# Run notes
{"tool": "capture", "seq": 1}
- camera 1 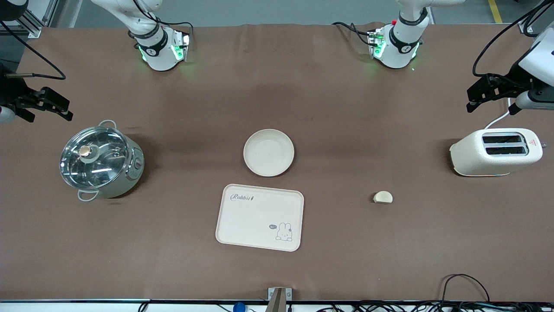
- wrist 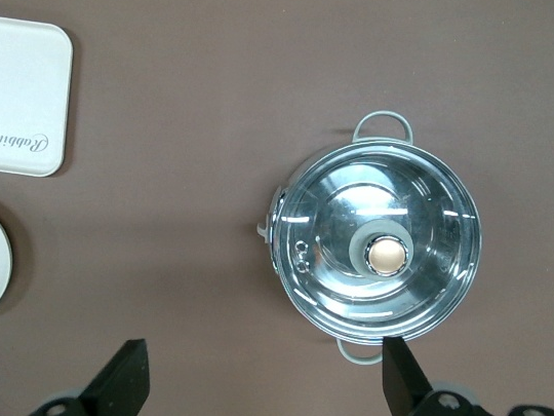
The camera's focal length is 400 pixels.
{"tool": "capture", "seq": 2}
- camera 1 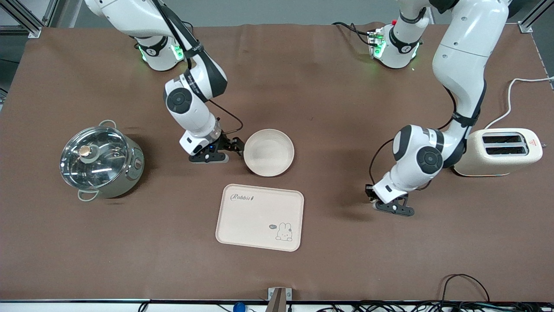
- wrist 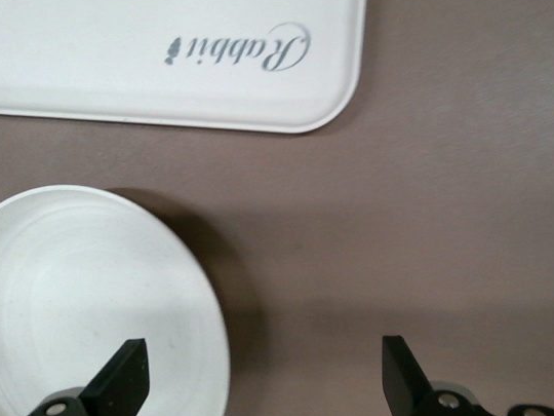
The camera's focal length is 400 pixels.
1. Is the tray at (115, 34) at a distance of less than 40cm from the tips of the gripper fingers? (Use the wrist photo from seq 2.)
yes
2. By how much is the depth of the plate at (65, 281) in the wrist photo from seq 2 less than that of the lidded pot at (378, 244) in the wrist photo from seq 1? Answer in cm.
15
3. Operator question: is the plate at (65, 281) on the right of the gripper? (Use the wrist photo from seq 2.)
no
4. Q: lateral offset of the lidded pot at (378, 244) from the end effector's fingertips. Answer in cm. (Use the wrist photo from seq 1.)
right 10
